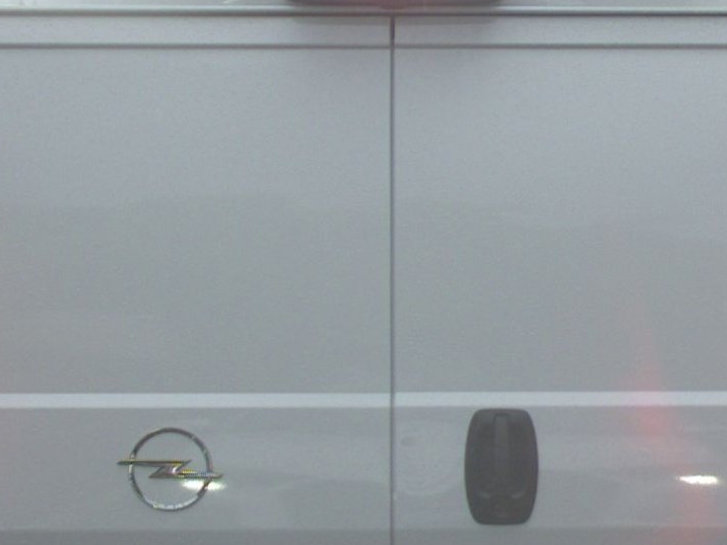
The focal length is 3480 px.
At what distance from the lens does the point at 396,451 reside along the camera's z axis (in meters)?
6.67

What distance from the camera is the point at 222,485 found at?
6701 mm

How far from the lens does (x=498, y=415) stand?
6.67 metres

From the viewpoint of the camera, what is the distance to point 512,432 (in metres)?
6.69

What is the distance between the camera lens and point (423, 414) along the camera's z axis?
6683 mm

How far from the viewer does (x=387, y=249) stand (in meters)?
6.73

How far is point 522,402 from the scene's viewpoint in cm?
667

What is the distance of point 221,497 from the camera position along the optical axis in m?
6.65

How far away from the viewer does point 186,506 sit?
22.0ft
